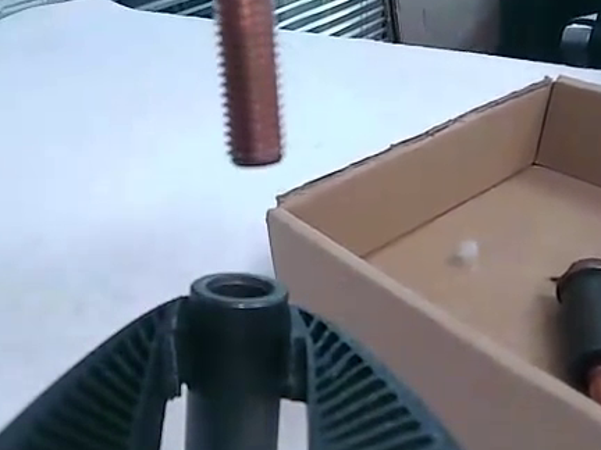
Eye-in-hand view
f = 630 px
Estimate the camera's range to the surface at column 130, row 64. 49.9 cm
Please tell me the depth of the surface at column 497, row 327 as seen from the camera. 22.1 cm
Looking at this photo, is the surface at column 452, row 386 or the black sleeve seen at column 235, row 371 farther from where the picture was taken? the surface at column 452, row 386
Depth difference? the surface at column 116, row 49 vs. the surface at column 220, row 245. 26.2 cm
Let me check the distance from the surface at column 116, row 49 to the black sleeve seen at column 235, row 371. 48.6 cm
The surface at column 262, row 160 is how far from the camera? 10.0 cm
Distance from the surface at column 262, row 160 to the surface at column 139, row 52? 46.4 cm
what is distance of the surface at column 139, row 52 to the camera 52.4 cm
